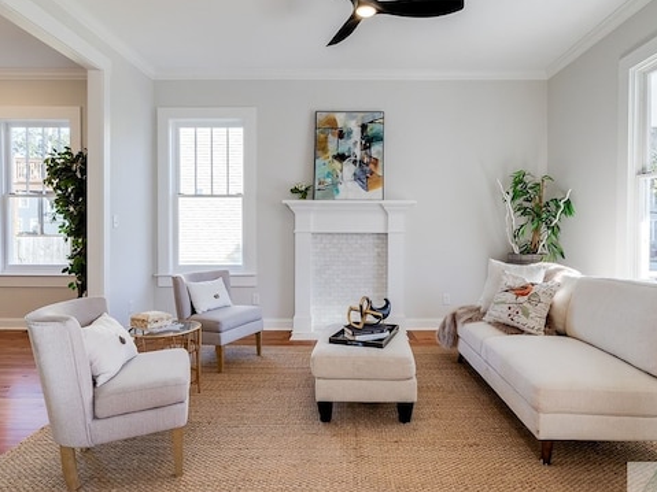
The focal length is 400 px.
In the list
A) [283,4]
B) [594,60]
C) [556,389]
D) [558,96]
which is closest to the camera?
[556,389]

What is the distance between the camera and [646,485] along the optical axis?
1869 millimetres

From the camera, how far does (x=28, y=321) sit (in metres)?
1.69

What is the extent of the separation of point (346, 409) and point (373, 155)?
2.67 m

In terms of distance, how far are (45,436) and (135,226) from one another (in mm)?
2144

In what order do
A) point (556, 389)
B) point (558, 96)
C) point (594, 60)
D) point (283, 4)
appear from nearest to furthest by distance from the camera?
point (556, 389)
point (283, 4)
point (594, 60)
point (558, 96)

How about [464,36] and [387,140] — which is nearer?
[464,36]

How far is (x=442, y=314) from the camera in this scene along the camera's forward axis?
4.48 metres

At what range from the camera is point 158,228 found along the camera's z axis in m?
4.44

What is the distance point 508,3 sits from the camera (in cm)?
289

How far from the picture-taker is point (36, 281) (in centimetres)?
435

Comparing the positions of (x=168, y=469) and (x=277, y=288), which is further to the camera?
(x=277, y=288)

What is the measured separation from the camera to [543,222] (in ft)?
13.0

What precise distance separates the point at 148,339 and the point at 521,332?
2.47 metres

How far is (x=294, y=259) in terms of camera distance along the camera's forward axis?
14.5 ft

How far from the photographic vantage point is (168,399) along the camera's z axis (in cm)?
189

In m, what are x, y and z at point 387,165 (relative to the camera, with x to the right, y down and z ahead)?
(0.64, -0.89, 4.37)

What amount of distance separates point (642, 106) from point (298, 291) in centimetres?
337

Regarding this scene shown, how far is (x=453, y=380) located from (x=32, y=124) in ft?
16.3

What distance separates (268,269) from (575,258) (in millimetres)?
3080

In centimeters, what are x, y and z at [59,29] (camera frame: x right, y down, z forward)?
(-194, -157, 285)

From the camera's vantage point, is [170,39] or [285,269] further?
[285,269]

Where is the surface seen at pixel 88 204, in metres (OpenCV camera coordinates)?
(-2.03, -0.35, 3.40)
